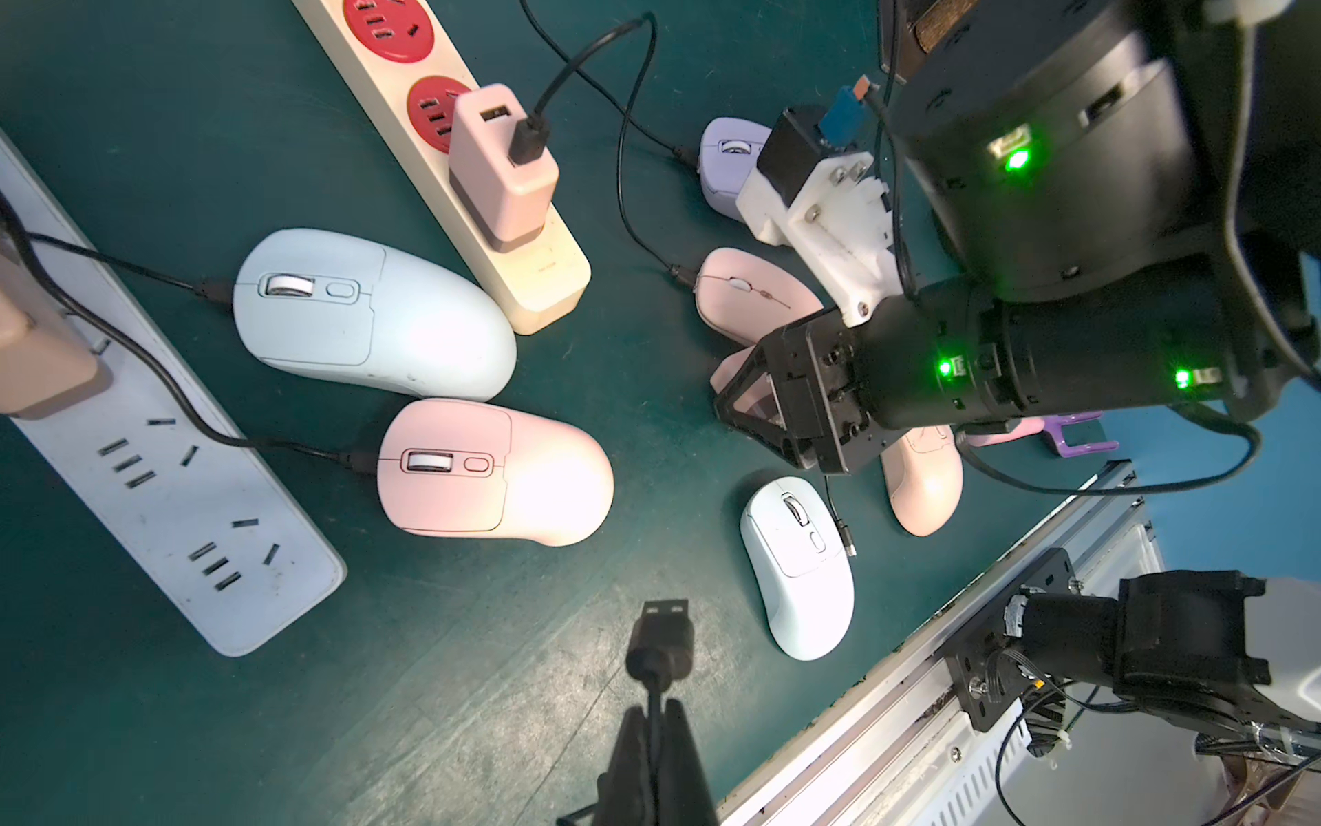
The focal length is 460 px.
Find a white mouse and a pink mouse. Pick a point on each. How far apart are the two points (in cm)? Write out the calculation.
White mouse: at (346, 311), depth: about 18.5 cm
Pink mouse: at (484, 471), depth: about 19.9 cm
Offset across the image: about 7.9 cm
Depth offset = 19.9 - 18.5 = 1.4 cm
Distance = sqrt(offset across the image^2 + depth offset^2) = sqrt(7.9^2 + 1.4^2) = 8.0 cm
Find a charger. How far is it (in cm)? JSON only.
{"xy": [502, 164], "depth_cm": 17.7}
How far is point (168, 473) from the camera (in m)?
0.16
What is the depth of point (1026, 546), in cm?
42.6
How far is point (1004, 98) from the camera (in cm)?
10.8
